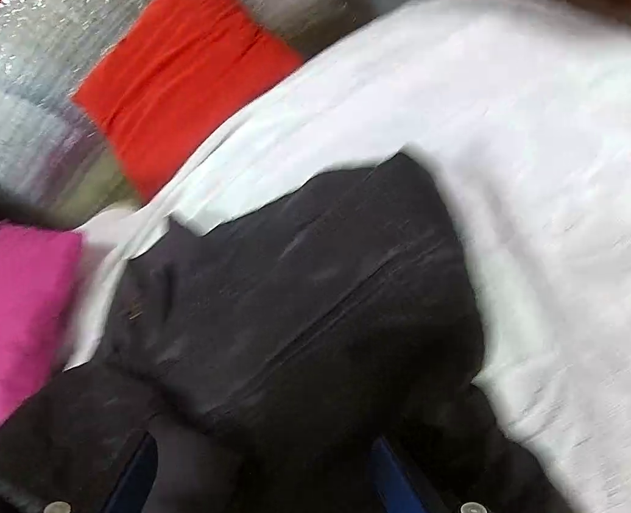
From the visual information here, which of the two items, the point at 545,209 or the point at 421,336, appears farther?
the point at 545,209

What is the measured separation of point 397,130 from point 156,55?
22.70 inches

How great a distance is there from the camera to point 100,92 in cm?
67.0

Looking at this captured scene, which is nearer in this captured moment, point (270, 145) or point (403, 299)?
point (403, 299)

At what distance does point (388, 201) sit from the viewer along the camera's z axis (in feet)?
0.57

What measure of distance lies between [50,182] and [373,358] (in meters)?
1.02

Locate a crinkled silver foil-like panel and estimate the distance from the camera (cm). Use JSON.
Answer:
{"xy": [60, 89], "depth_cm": 68.3}

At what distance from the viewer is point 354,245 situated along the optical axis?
17.6cm

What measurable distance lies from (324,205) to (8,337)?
1.539ft

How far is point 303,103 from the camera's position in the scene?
42.8 cm

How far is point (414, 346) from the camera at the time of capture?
140 mm

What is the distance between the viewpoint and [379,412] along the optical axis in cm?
13.5

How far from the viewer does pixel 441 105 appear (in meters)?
0.28

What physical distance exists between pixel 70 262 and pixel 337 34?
2.383ft

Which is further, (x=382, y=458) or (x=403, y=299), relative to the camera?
(x=403, y=299)

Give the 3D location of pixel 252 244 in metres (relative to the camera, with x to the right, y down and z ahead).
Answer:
(-0.046, -0.009, 0.276)

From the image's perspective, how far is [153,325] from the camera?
30.1 centimetres

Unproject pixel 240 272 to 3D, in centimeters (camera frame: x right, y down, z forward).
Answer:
(-5.4, 1.1, 26.7)
